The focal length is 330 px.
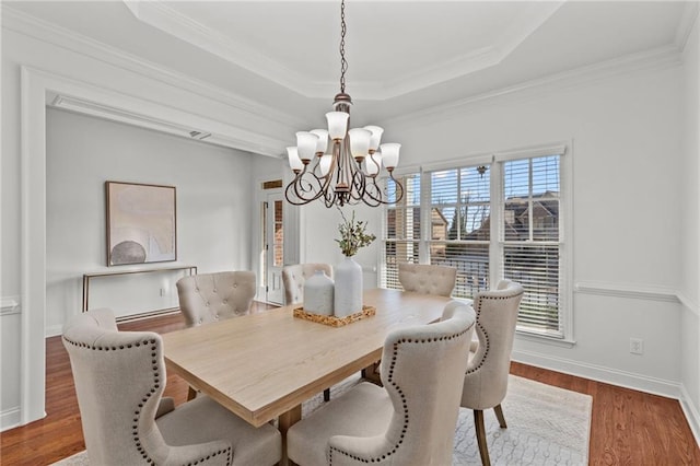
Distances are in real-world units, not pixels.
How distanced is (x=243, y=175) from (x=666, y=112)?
5619mm

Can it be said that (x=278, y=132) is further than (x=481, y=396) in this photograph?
Yes

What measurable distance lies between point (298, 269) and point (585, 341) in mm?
2632

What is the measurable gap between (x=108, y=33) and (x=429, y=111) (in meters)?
3.00

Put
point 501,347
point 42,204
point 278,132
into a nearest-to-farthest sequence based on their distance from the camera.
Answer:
1. point 501,347
2. point 42,204
3. point 278,132

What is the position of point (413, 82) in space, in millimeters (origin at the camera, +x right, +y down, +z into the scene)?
(641, -1506, 3328)

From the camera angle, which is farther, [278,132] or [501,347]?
[278,132]

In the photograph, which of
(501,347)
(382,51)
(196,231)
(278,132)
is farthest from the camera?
(196,231)

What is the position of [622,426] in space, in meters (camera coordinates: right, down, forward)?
(1.80, 1.28, 2.20)

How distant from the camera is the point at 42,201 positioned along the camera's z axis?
232cm

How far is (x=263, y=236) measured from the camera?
236 inches

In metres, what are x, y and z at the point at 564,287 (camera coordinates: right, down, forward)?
(1.96, 0.49, 3.04)

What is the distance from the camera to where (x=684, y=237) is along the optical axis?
2.46m

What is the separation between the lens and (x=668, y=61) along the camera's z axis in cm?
257

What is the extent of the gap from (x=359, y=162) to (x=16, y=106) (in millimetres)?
2324

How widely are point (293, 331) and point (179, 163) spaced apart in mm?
4452

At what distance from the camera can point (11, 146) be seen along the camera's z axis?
7.19 feet

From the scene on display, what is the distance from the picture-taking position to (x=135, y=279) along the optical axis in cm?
477

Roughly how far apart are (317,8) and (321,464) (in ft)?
8.65

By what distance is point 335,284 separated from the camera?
210 centimetres

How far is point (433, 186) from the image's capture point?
12.7ft

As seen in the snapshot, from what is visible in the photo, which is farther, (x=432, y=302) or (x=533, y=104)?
(x=533, y=104)

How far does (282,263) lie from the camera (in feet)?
18.2
